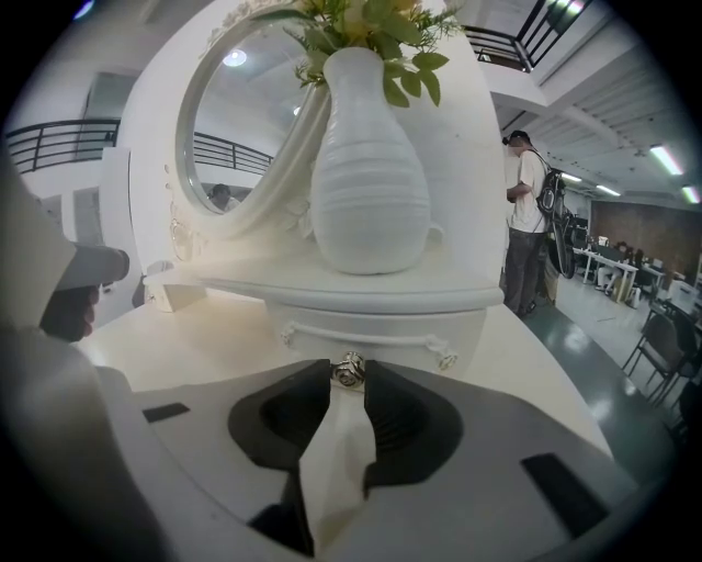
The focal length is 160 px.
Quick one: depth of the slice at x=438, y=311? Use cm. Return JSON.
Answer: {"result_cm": null}
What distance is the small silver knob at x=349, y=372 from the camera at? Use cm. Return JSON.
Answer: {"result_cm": 10}
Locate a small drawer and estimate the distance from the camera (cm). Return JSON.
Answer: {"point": [368, 326], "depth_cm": 11}
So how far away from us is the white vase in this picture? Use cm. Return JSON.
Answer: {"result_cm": 9}
